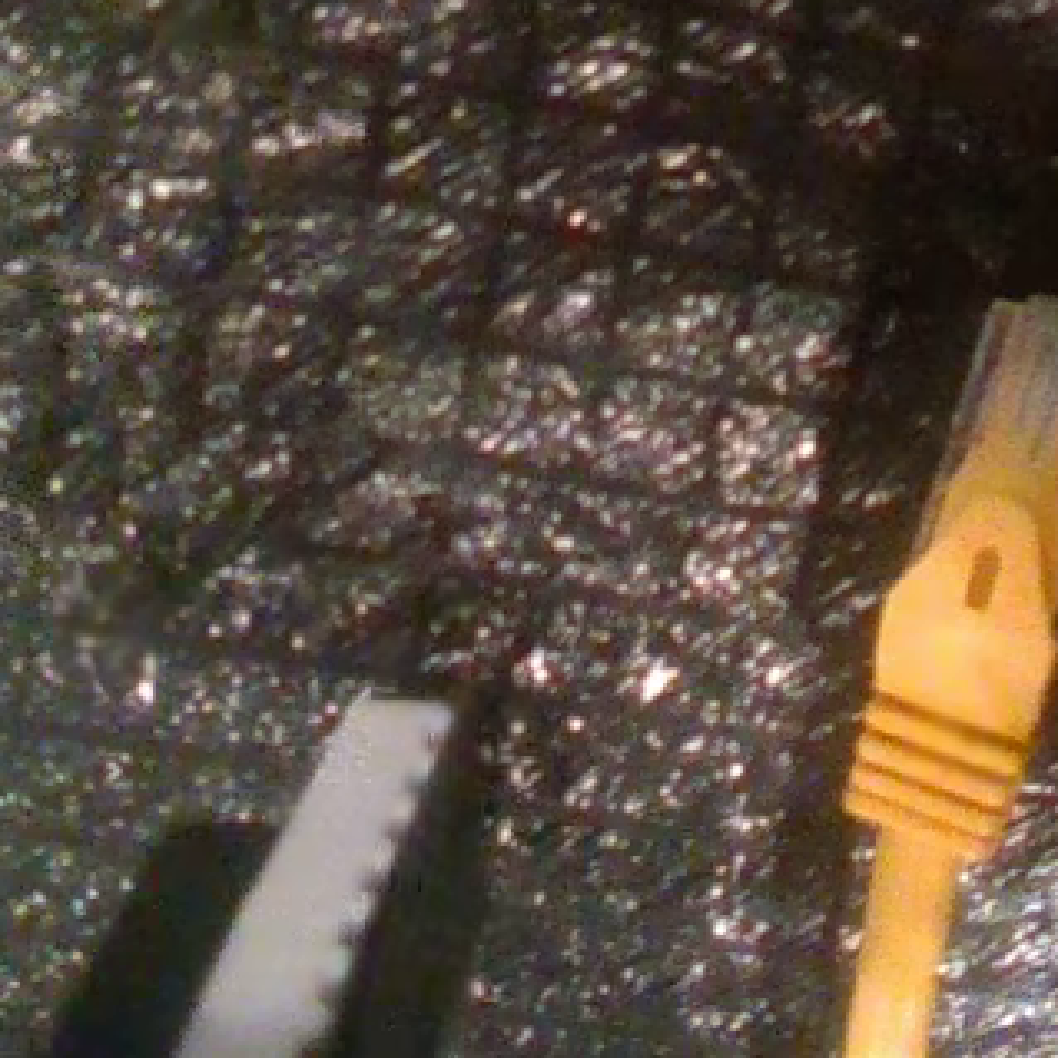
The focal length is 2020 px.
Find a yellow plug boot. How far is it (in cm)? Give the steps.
Position in the image: (976, 621)
Opposite edges: (875, 678), (1037, 729)
Size in the image = √((1037 − 875)² + (729 − 678)²) = 170 px
True size ≈ 1.1 cm
Depth = focal length × true size ÷ size in the image = 2020 × 1.1 ÷ 170 = 13.1 cm
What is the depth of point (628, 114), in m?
0.14
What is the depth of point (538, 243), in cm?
13.8
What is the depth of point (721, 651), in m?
0.15
